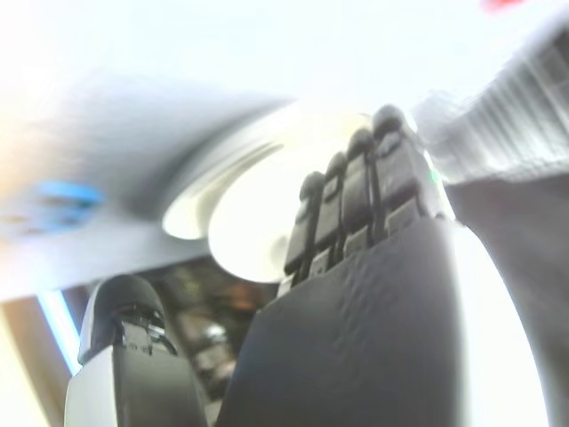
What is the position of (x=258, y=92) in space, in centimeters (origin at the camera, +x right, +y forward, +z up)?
(-2.5, 15.9, 7.3)

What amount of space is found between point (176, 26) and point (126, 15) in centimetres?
1.6

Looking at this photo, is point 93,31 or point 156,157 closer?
point 93,31

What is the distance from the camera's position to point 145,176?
0.178m

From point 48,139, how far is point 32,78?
0.032 meters

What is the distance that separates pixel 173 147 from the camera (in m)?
0.165

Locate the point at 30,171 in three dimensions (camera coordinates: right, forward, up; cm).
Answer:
(-11.8, 12.4, 2.4)

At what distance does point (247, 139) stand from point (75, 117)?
7.1 cm

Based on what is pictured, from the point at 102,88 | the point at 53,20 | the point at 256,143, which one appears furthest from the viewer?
the point at 256,143

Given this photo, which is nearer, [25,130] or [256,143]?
[25,130]

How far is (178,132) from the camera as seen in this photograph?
0.155 m

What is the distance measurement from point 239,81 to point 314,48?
42 mm

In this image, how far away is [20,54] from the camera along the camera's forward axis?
80mm

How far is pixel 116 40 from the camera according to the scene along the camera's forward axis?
0.302ft

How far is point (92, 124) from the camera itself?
0.119 m

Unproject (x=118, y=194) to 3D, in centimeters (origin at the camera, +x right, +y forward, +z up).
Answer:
(-11.5, 18.2, 2.0)

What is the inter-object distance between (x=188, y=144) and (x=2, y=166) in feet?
0.269

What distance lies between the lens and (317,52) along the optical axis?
154 mm

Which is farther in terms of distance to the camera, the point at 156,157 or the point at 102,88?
the point at 156,157

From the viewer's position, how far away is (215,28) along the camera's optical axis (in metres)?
0.108

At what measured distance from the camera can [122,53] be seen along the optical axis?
97mm

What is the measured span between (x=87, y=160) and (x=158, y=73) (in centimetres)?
5.9

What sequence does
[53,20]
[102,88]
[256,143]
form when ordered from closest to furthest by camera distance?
1. [53,20]
2. [102,88]
3. [256,143]
